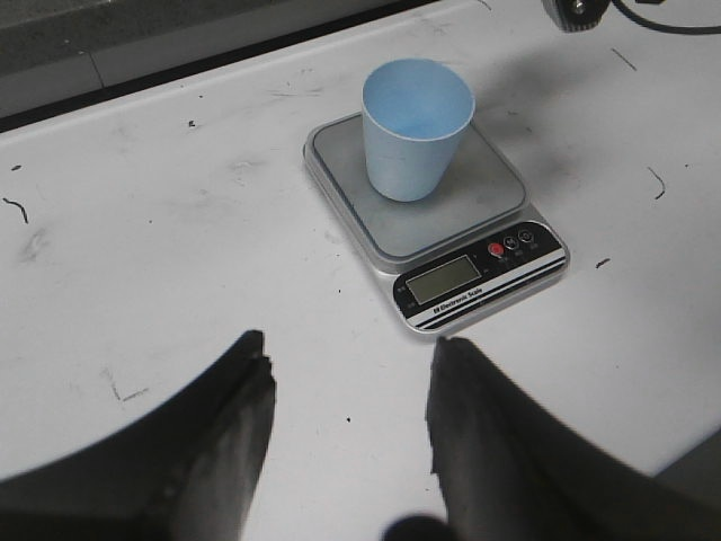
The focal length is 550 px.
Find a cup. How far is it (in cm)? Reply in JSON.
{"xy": [419, 106], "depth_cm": 40.8}
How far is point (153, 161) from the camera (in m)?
0.48
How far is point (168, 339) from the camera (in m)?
0.39
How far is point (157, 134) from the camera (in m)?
0.50
